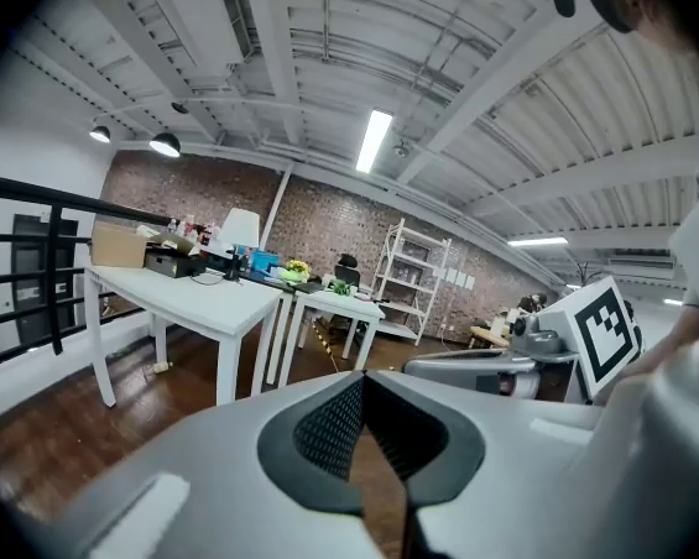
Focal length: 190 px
pixel x=509, y=264 vs pixel x=189, y=280 nearer ... Pixel x=189, y=280
closer: pixel x=497, y=287 or pixel x=283, y=220 ... Pixel x=283, y=220
depth of pixel x=412, y=197 ... 3.31 m
camera range to pixel x=285, y=135 ... 2.87 m
